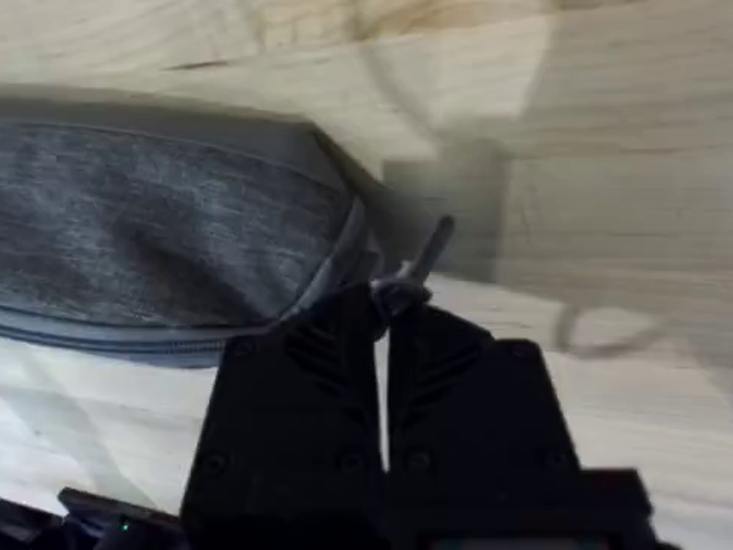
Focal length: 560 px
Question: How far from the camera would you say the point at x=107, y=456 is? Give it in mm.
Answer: 483 mm.

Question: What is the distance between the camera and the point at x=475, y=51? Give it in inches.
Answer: 6.8 in.

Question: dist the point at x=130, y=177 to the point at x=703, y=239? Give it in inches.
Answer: 7.8 in.

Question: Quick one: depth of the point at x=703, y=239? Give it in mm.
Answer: 184 mm.

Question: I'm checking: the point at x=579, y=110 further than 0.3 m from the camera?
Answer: No.

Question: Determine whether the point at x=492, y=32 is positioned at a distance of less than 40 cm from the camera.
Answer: Yes.

